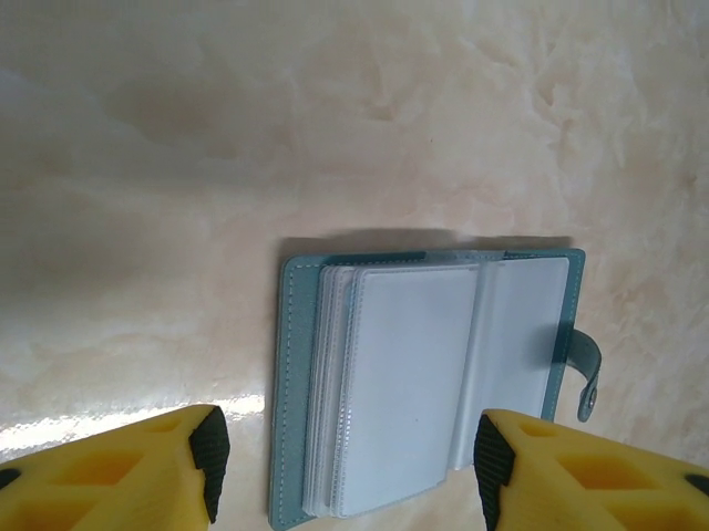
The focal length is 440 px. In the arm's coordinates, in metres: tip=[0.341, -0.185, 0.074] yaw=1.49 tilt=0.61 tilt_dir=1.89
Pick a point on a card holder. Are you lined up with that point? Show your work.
Card holder: pixel (378, 441)
Spot straight below the gripper: (253, 338)
Gap right in the picture ≈ 0.041 m
Gap up in the picture ≈ -0.045 m
Picture right, in the arm's axes = (cos(yaw), sin(yaw)) = (cos(1.49), sin(1.49)) = (0.081, 0.997)
Picture up, in the arm's axes = (-sin(yaw), cos(yaw)) = (-0.997, 0.081)
Move = gap right × picture right + gap up × picture up = 0.041 × (0.081, 0.997) + (-0.045) × (-0.997, 0.081) = (0.048, 0.037) m
Target = tip + move = (0.341, -0.185) + (0.048, 0.037) = (0.389, -0.148) m
Length of the move = √(0.048² + 0.037²) = 0.061 m
Lined up (within 0.02 m)? 0.061 ≥ 0.02, so no
